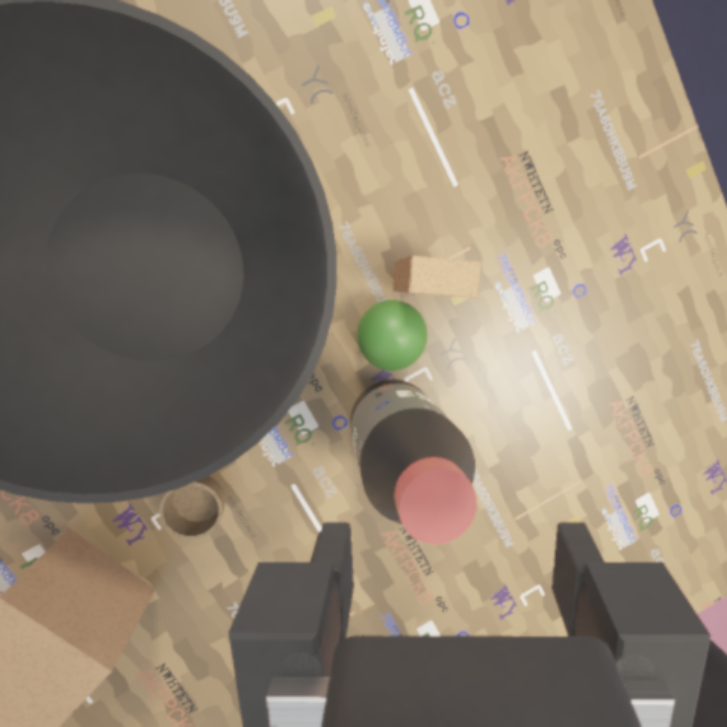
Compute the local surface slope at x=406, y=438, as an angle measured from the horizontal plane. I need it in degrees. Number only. 63
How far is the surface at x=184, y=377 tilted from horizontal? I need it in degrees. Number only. 45
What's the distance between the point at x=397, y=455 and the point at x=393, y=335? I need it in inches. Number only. 3.1
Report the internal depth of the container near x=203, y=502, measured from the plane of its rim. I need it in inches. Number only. 0.6
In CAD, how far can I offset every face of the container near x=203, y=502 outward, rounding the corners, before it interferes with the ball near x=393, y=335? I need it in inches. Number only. 4.4
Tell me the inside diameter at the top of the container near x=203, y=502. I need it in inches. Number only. 1.2
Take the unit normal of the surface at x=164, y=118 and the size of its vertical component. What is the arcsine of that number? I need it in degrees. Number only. 37
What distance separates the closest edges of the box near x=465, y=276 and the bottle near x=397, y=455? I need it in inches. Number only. 2.1
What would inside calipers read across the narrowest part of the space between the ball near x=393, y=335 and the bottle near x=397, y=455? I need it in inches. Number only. 0.3
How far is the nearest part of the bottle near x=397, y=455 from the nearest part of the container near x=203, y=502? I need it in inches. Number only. 3.2
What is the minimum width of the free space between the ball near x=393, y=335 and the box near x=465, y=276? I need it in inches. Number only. 0.2
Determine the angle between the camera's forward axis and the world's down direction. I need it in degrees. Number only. 10
